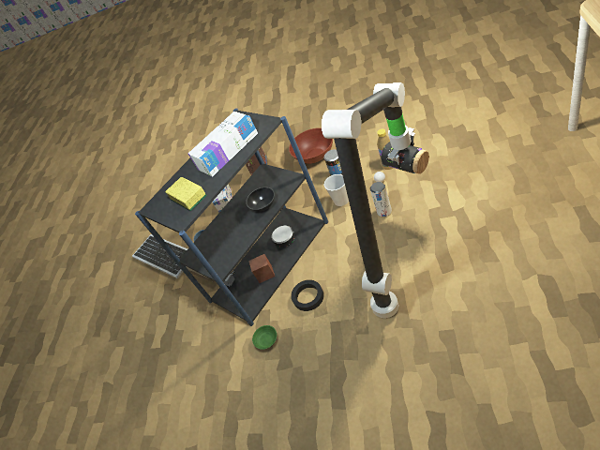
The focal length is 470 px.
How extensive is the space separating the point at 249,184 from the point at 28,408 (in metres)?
1.152

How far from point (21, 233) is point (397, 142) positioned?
2.063 m

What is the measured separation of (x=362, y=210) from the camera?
3.907ft

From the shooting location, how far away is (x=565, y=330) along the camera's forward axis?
4.249 ft

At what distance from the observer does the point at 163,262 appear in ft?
6.259

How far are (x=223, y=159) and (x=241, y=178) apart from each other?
2.505 ft

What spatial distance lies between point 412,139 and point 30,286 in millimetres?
1801

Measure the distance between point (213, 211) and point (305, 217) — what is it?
45.0cm

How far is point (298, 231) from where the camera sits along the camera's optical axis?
1.803 m

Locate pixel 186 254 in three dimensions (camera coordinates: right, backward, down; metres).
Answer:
(-0.380, -1.549, 0.098)

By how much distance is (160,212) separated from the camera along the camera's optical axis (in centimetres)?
133.2

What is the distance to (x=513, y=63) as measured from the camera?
2.057 metres

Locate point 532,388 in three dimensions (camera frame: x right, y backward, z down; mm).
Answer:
(578, -1227, 408)

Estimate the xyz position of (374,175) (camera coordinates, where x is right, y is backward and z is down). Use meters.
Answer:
(0.282, -1.831, -0.188)

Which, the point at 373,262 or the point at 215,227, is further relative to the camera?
the point at 215,227

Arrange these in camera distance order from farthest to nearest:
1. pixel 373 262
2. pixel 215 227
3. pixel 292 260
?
pixel 292 260
pixel 215 227
pixel 373 262

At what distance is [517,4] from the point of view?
7.636ft

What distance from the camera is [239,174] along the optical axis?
215.5 cm

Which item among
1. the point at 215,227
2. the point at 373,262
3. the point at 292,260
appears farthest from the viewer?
the point at 292,260

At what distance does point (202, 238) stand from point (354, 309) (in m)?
0.554

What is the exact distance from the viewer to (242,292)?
1694 mm

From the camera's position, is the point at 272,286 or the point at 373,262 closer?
the point at 373,262

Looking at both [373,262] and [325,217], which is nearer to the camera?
[373,262]
